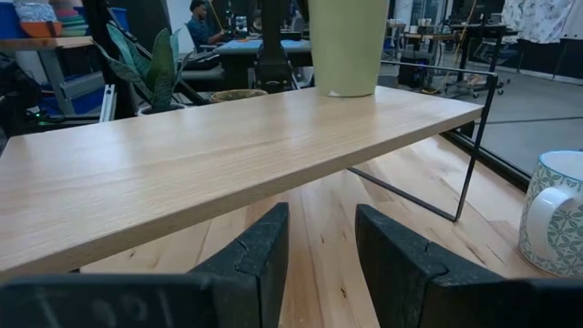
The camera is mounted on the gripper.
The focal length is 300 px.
[request] Shift the hand to face the white patterned mug located at (551,222): how much over and up or down?
(a) 23.9cm right and 9.5cm up
(b) 23.9cm left and 9.5cm up
(c) 23.9cm right and 9.5cm down
(d) 23.9cm left and 9.5cm down
[reply] (c)
[request] Please report the distance between the fingertips and the pale handle located at (551,199).
(a) 29.5cm
(b) 18.8cm
[reply] (a)
[request] What forward advance puts the fingertips level with the white patterned mug located at (551,222)?
(a) 15.0cm
(b) 7.1cm
[reply] (a)
